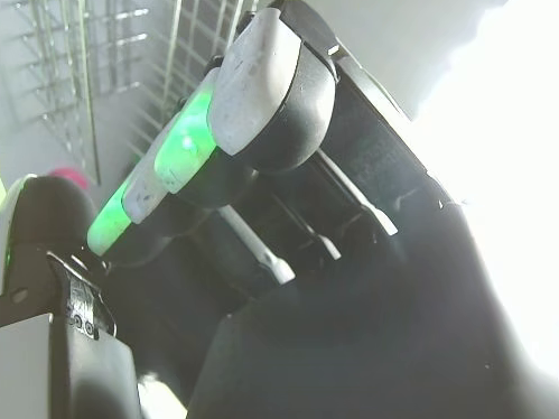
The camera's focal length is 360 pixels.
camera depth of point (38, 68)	32.0 centimetres.
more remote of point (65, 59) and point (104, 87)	Point (104, 87).
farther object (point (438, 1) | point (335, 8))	Point (335, 8).
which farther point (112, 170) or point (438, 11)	Point (112, 170).
